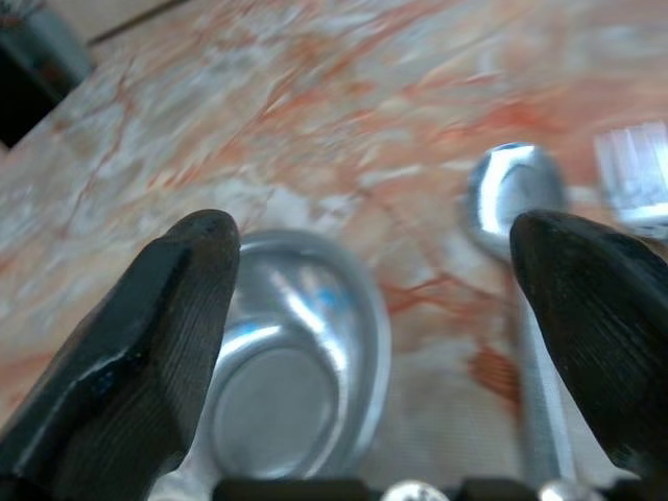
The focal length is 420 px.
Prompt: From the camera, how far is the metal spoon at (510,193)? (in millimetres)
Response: 171 millimetres

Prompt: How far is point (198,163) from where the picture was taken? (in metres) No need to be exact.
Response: 0.36 metres

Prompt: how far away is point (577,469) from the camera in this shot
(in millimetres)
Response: 117 millimetres

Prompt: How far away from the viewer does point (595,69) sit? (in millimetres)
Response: 232 millimetres

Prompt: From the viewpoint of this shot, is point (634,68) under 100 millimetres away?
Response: no

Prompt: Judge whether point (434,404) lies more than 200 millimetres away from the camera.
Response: no

